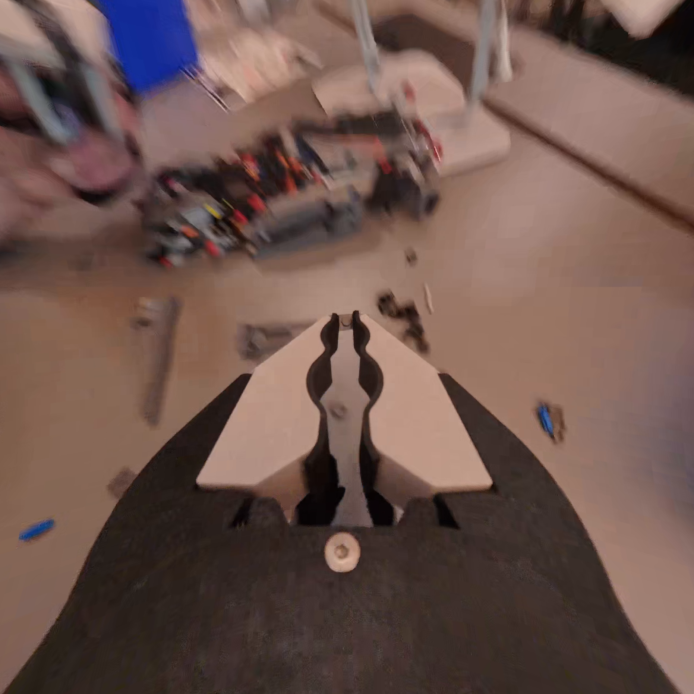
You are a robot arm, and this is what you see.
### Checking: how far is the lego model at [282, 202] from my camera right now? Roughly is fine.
Roughly 24 centimeters.

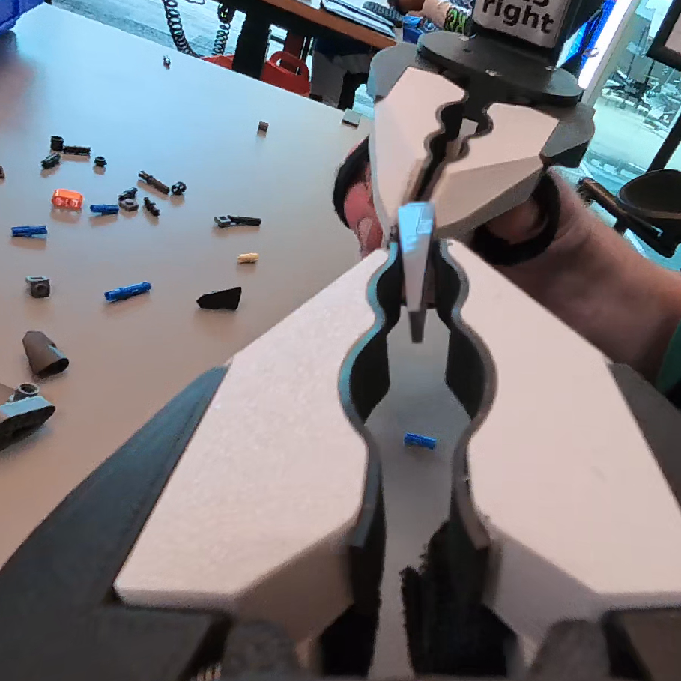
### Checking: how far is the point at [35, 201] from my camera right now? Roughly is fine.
Roughly 37 centimeters.

